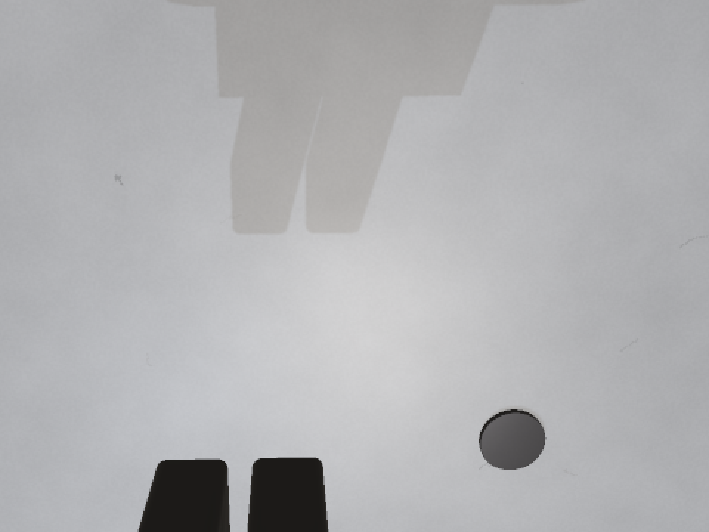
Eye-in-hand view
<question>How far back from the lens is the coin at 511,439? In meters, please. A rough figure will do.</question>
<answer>0.24</answer>
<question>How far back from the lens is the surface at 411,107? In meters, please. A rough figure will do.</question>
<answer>0.21</answer>
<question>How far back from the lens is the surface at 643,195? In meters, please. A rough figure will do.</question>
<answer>0.22</answer>
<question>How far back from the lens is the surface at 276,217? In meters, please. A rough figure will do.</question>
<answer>0.22</answer>
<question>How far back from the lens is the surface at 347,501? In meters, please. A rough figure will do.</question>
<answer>0.25</answer>
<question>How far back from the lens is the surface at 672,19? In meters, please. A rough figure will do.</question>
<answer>0.21</answer>
